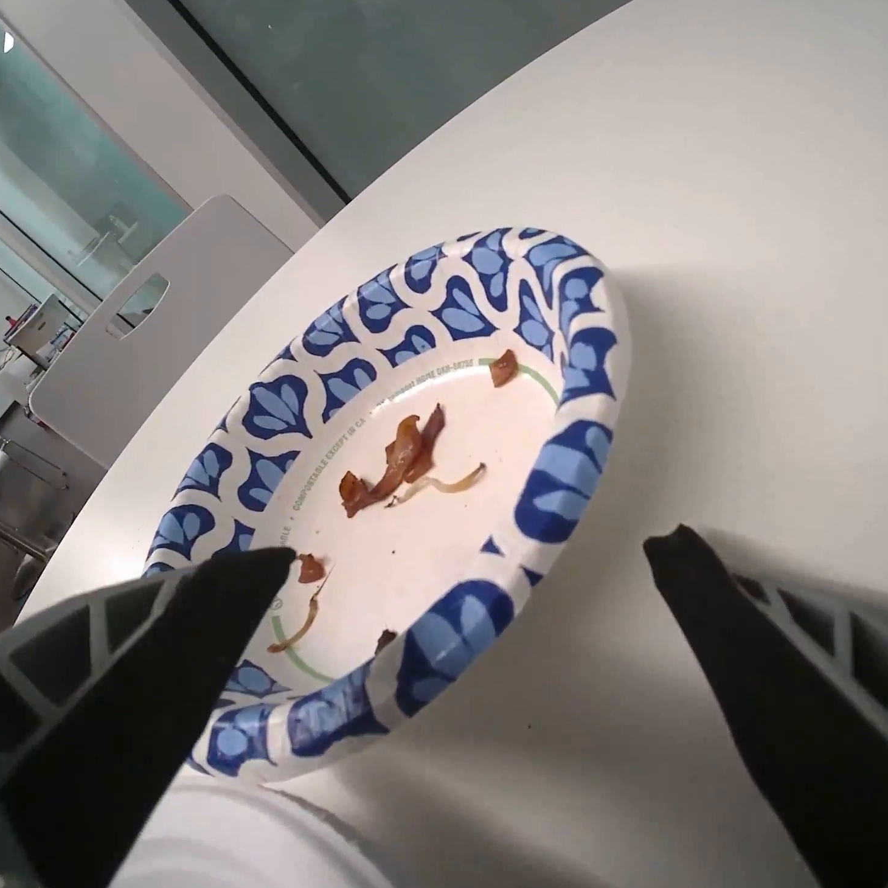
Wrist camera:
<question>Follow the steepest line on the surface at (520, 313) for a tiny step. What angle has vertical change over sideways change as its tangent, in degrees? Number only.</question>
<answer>67</answer>
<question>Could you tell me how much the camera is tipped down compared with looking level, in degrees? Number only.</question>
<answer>35</answer>
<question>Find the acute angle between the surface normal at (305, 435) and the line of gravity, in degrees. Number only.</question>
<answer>64</answer>
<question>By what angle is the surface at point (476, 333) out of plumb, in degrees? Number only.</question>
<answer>22</answer>
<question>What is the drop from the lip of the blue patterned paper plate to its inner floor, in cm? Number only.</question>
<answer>4.2</answer>
